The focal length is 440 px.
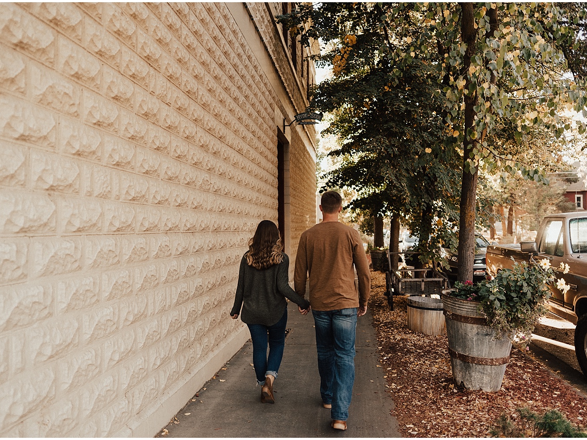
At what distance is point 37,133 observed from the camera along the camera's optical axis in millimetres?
2423

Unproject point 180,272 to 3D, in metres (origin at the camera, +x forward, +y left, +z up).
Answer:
(4.47, 1.16, -0.53)

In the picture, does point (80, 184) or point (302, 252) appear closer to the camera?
point (80, 184)

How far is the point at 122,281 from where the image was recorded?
3.33 meters

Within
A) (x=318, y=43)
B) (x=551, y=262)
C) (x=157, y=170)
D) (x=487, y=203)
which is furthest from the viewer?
(x=318, y=43)

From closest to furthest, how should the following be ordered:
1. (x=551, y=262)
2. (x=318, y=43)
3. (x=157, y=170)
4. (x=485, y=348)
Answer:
1. (x=157, y=170)
2. (x=485, y=348)
3. (x=551, y=262)
4. (x=318, y=43)

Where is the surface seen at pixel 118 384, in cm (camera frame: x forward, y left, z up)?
(326, 130, -122)

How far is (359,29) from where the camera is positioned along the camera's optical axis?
35.8ft

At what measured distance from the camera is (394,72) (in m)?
7.26

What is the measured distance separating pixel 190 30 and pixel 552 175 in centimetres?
4178

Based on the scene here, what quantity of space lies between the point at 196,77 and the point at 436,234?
6590mm

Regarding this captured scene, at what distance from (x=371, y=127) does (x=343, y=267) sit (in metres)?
6.15

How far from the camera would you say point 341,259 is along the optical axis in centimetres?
407

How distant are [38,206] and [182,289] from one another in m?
2.24

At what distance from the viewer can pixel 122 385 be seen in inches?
130

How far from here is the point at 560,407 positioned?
4.45 meters

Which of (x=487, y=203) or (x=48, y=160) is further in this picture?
(x=487, y=203)

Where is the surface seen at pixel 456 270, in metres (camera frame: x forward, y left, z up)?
(13.18, -4.94, -1.53)

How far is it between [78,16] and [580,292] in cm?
618

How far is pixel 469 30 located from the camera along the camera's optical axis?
6108 mm

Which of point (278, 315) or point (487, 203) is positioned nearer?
point (278, 315)

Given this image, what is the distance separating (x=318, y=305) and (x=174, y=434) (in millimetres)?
1697

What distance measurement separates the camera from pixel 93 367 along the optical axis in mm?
2936
